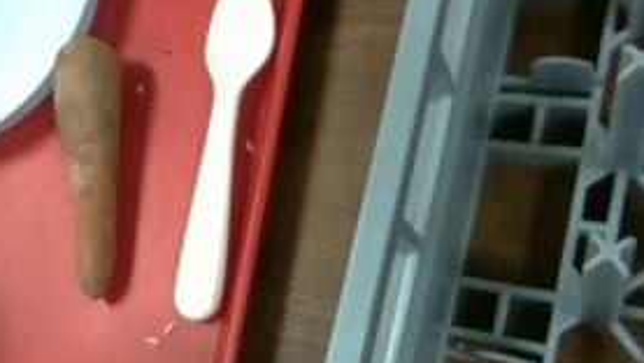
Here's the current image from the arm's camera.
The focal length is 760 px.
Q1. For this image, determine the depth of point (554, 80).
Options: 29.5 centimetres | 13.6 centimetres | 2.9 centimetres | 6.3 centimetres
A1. 29.5 centimetres

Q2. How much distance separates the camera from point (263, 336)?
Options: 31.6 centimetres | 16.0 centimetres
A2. 31.6 centimetres

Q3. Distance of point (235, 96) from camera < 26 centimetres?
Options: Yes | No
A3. No

